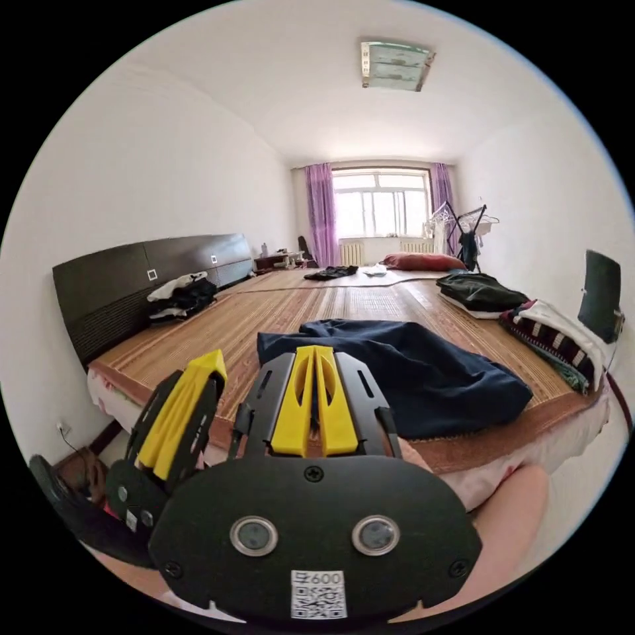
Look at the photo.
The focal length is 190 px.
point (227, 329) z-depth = 951 mm
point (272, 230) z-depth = 3669 mm
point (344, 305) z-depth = 1099 mm
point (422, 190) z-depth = 4081 mm
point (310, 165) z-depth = 4192 mm
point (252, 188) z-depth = 2758 mm
